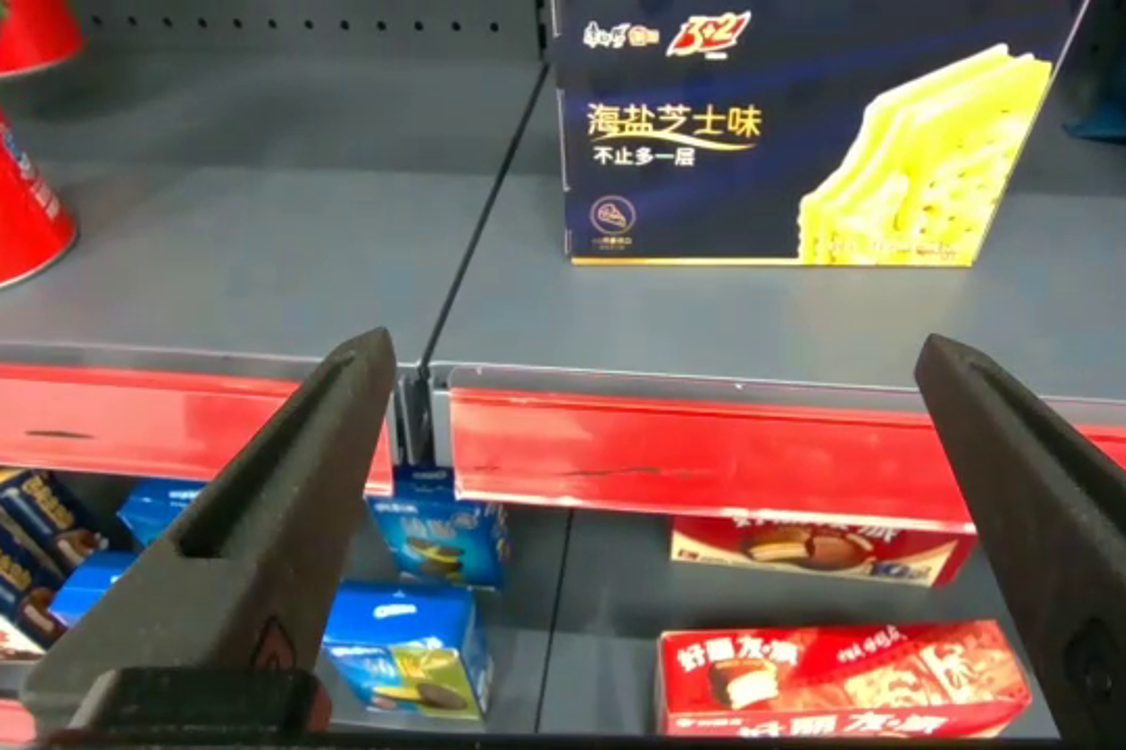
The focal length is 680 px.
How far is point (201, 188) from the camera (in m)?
0.327
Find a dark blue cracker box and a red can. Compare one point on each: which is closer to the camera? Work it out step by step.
Dark blue cracker box: pixel (797, 128), depth ≈ 23.7 cm
Red can: pixel (11, 221), depth ≈ 26.4 cm
Depths: 23.7 < 26.4
Closer to the camera: dark blue cracker box
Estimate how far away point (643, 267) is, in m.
0.276
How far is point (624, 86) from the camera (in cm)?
22.8
